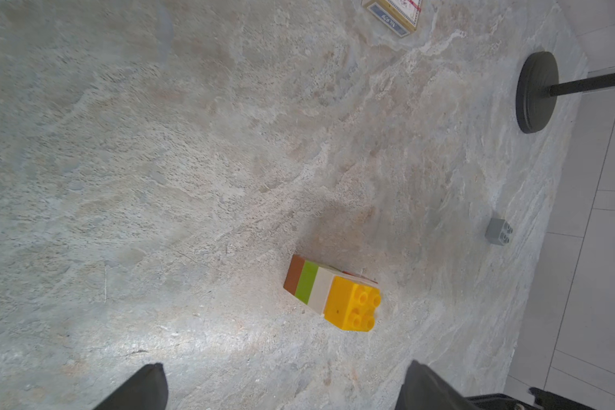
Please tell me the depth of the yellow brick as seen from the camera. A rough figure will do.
Depth: 18 cm.
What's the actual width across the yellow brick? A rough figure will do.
Maybe 3 cm.
